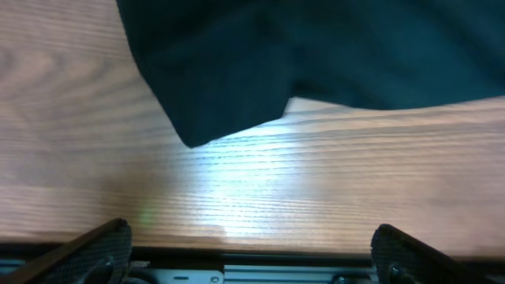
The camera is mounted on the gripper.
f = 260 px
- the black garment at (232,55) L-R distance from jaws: Left by 1.3 centimetres.
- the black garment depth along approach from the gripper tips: 10.1 centimetres.
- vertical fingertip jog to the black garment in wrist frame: Up by 5.0 centimetres.
